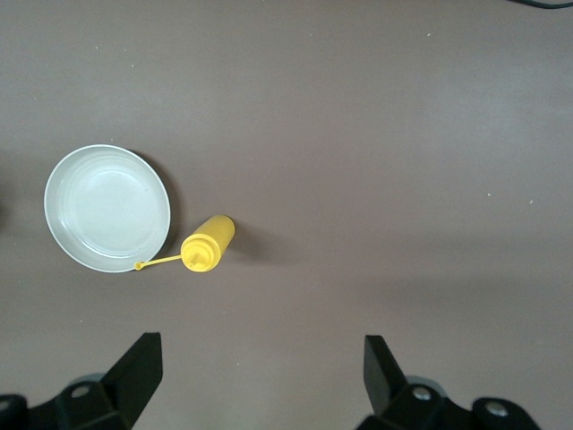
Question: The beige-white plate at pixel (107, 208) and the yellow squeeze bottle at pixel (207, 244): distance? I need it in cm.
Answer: 24.5 centimetres.

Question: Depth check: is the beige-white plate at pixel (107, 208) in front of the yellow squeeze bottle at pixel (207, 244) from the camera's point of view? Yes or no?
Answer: No.

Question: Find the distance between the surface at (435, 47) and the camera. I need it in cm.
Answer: 48.8 centimetres.

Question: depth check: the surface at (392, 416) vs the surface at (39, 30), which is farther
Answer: The surface at (39, 30).

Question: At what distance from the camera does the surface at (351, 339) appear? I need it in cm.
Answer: 56.9 centimetres.

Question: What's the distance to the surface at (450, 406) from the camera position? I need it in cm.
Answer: 10.5 centimetres.

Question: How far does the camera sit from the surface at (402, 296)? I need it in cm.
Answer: 55.2 centimetres.

